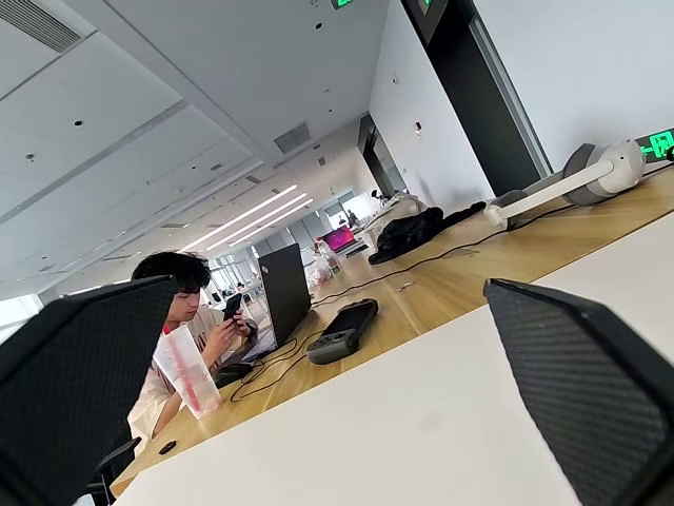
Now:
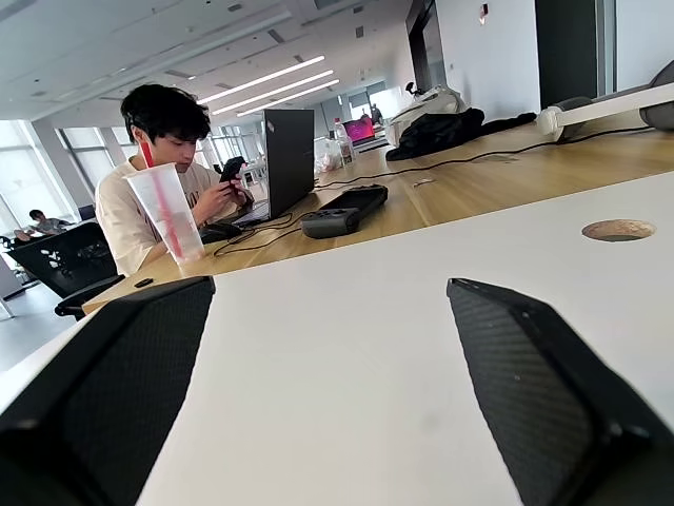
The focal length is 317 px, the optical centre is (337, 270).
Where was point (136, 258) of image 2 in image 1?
[151, 416]
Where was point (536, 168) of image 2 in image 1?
[496, 258]
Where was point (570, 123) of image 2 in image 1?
[511, 215]
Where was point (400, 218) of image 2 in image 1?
[394, 328]
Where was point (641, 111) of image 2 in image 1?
[564, 196]
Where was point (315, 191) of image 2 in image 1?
[313, 308]
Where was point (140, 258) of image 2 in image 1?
[155, 415]
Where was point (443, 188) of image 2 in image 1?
[424, 290]
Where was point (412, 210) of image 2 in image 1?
[402, 317]
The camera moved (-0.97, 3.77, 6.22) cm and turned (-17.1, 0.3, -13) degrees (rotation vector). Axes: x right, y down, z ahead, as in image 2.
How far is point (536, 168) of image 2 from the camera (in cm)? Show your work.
Match in image 1: (496, 258)
Lens distortion: small
Without the rotation = (496, 258) rotated by (17.1, -0.3, 13) degrees = (510, 199)
Disparity in y = 199 - 168 = 31 px
Pixels from centre = 199 - 270 = -71 px
Depth = (focal length * move down - pixels from centre * move ahead) / disparity = (317 * 3.77 - (-71) * 6.22) / 31 = (1195.09 - (-441.62)) / 31 = 1636.71 / 31 = 52.8 cm
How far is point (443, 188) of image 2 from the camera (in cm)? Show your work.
Match in image 1: (424, 290)
Lens distortion: small
Without the rotation = (424, 290) rotated by (17.1, -0.3, 13) degrees = (428, 214)
Disparity in y = 214 - 188 = 26 px
Pixels from centre = 214 - 270 = -56 px
Depth = (focal length * move down - pixels from centre * move ahead) / disparity = (317 * 3.77 - (-56) * 6.22) / 26 = (1195.09 - (-348.32)) / 26 = 1543.41 / 26 = 59.4 cm
